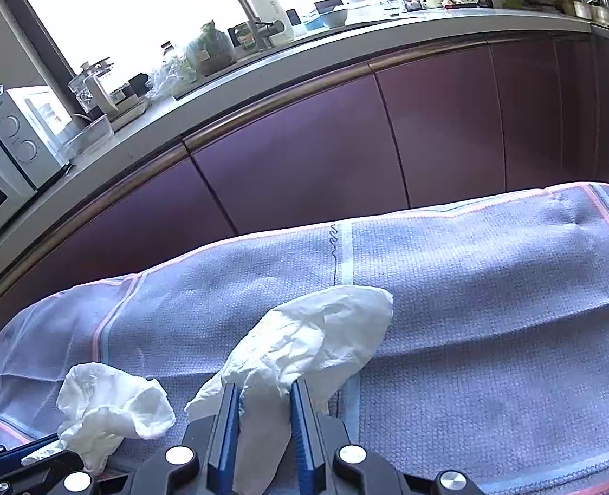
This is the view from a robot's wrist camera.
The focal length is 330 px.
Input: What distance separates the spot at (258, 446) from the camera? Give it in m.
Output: 0.106 m.
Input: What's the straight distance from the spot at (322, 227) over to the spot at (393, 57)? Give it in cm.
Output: 48.2 cm.
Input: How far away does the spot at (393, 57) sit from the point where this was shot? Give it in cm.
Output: 51.3 cm.
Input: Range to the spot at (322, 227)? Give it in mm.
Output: 200 mm.
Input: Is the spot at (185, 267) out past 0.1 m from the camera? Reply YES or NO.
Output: YES.
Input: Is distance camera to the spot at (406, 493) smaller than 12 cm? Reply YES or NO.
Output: YES.
